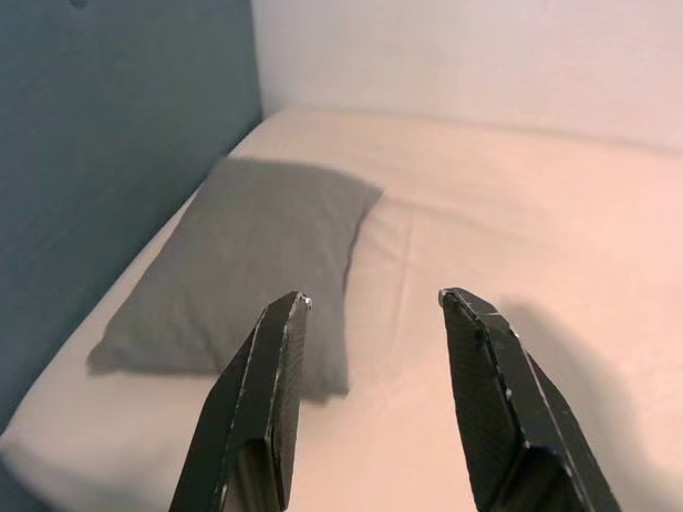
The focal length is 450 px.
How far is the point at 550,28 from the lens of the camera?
81.3 centimetres

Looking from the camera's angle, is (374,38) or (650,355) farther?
(374,38)

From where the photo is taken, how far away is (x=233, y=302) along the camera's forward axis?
0.462 m

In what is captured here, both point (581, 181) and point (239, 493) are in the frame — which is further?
point (581, 181)

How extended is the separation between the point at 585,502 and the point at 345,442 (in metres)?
0.411

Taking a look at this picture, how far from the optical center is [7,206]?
0.463 meters

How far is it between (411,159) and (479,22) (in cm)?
28.1

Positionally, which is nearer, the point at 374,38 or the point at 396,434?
the point at 396,434

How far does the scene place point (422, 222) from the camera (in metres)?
0.720

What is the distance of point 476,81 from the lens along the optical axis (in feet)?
2.928

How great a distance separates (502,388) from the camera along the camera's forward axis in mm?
74

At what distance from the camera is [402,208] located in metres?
0.750

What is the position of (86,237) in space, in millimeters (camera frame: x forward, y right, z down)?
(577, -327, -24)

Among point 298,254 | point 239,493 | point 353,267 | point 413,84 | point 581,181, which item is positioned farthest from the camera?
point 413,84

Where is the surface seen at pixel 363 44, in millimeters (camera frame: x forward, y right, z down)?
(893, 44, -420)

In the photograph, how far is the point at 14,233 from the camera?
47.7 centimetres

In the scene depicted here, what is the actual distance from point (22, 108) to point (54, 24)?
0.319ft

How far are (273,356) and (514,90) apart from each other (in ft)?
3.101

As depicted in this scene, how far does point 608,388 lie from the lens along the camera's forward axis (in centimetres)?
48.5

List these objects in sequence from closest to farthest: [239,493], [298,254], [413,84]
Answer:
[239,493] → [298,254] → [413,84]

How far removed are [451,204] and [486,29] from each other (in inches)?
13.84

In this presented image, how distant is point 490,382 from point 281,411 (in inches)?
1.43

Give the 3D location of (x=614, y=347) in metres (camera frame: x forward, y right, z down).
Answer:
(0.525, 0.321, 0.108)
